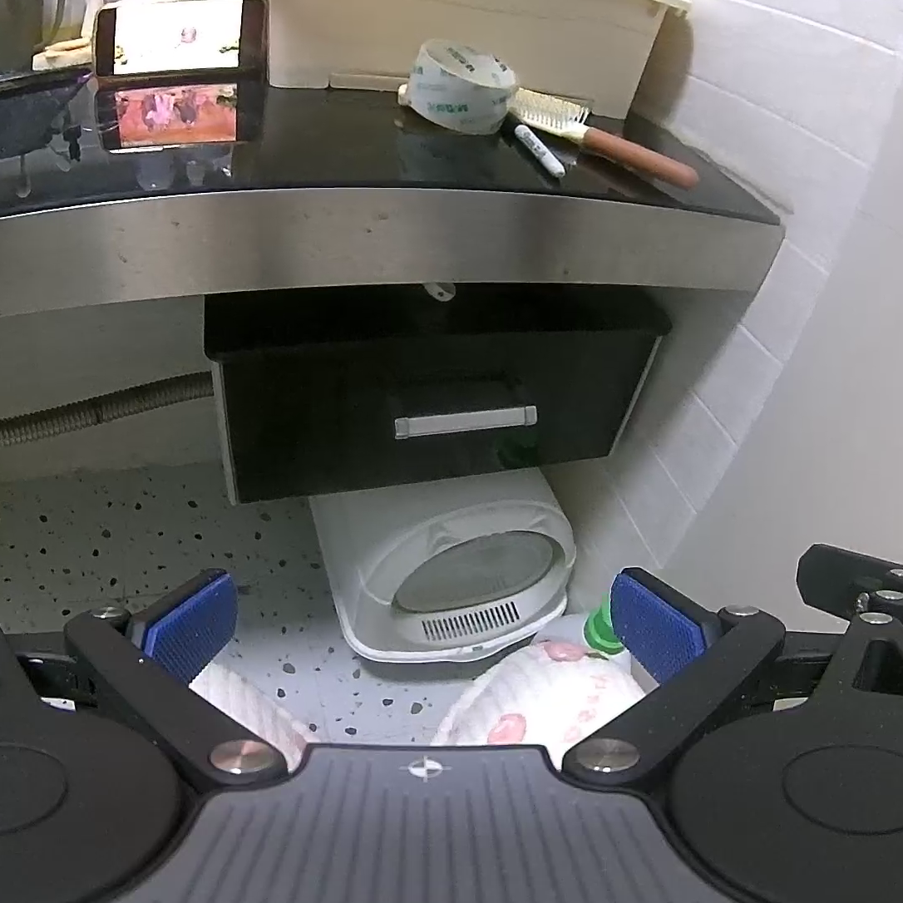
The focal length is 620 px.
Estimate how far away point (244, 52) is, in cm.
47.2
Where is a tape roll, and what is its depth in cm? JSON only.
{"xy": [461, 88], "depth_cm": 38.8}
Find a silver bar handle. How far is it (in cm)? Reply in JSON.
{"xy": [517, 415], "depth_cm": 63.4}
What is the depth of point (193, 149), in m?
0.343
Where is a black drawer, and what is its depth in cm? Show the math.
Pixel: (365, 385)
Edge pixels: (216, 400), (652, 353)
Size in the image = sqrt((652 - 216)**2 + (400 - 353)**2) = 439 px
True size ~ 44.4 cm
Distance from the camera = focal length * true size / size in the image = 620 * 44.4 / 439 = 62.7 cm
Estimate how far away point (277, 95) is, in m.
0.439
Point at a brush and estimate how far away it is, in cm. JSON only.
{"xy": [550, 115], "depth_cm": 43.6}
